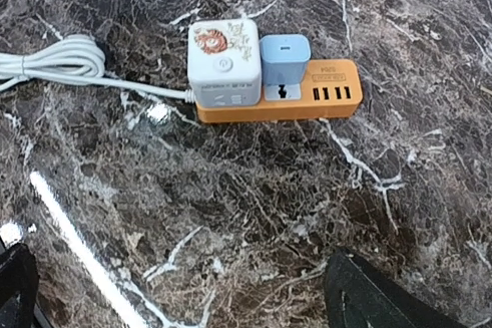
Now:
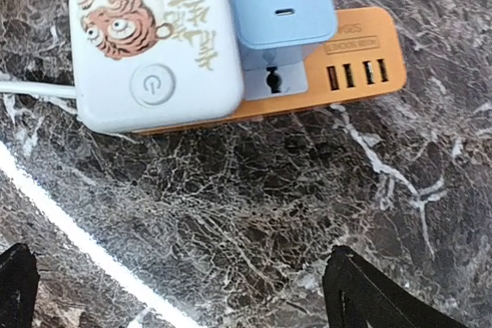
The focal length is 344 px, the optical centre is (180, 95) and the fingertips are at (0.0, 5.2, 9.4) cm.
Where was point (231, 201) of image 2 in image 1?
[254, 166]
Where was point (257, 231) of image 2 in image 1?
[268, 188]
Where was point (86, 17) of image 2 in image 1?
[197, 37]
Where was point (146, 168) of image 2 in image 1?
[205, 142]
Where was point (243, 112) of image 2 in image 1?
[264, 105]
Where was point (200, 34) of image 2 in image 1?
[245, 47]
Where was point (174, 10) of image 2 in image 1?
[235, 37]
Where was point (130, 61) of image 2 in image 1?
[215, 55]
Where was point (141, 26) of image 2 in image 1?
[220, 42]
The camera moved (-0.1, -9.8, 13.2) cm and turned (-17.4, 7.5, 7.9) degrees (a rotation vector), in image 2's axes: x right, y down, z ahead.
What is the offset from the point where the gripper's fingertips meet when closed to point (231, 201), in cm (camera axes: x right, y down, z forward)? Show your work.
Match in image 1: (254, 166)
Lens distortion: small
Without the rotation = (254, 166) rotated by (17.4, -7.5, -7.9) degrees = (209, 53)
Parallax in y = 53 - 201 = -148 px
Pixels from centre = 53 - 95 = -42 px
Depth = (focal length * move down - pixels from centre * move ahead) / parallax = (344 * (-9.8) - (-42) * 13.2) / (-148) = (-3371.2 - (-554.4)) / (-148) = -2816.8 / (-148) = 19.0 cm
Right of the camera ~ 3.0 cm
Down from the camera ~ 6.1 cm
Offset = (right, down, depth) - fingertips = (3.0, 6.1, 19.0) - (0.0, 5.2, 9.4) = (3.0, 0.9, 9.6) cm
Between the fingers? no
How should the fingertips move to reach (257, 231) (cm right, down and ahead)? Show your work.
Match in image 1: (268, 188)
Lens distortion: significant, but it mostly cancels in the depth
Without the rotation = (268, 188) rotated by (17.4, -7.5, -7.9) degrees = (224, 71)
Parallax in y = 71 - 231 = -160 px
Pixels from centre = 71 - 95 = -24 px
Depth = (focal length * move down - pixels from centre * move ahead) / parallax = (344 * (-9.8) - (-24) * 13.2) / (-160) = (-3371.2 - (-316.8)) / (-160) = -3054.4 / (-160) = 19.1 cm
Right of the camera ~ 4.5 cm
Down from the camera ~ 8.1 cm
Offset = (right, down, depth) - fingertips = (4.5, 8.1, 19.1) - (0.0, 5.2, 9.4) = (4.5, 2.9, 9.7) cm
Between the fingers? no
